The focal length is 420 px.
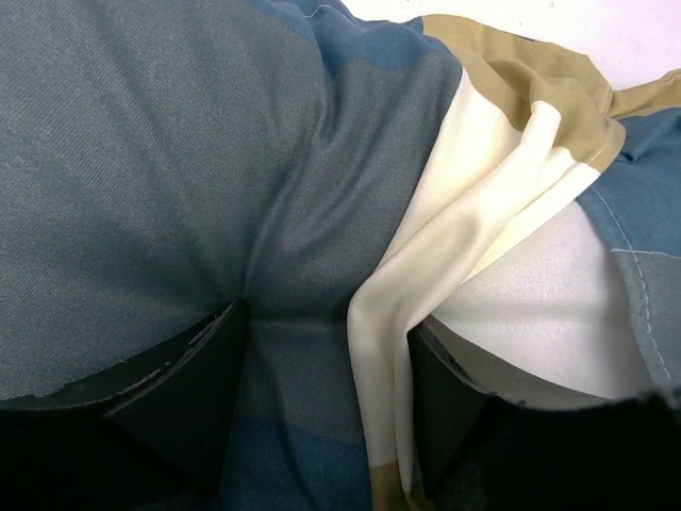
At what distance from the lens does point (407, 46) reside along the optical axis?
13.8cm

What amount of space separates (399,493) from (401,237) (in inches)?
2.83

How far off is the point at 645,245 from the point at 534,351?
0.165 feet

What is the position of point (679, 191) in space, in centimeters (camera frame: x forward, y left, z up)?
(14.3, -11.8, 2.4)

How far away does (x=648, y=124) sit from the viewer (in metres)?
0.161

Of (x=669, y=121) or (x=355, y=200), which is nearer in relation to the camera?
(x=355, y=200)

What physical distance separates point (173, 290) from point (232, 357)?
29 mm

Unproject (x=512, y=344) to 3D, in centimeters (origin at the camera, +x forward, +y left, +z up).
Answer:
(13.2, -5.5, -2.7)

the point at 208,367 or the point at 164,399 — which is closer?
the point at 164,399

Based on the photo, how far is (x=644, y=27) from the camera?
14.39 inches

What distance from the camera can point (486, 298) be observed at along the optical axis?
135 mm

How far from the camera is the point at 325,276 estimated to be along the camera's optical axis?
123 mm

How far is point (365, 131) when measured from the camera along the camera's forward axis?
128 millimetres

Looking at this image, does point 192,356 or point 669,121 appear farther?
point 669,121

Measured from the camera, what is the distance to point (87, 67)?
9.6 cm

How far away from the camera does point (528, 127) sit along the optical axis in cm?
13.8

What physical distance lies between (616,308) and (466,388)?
0.090 m

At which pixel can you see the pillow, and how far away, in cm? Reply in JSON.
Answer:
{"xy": [532, 309], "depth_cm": 13.4}
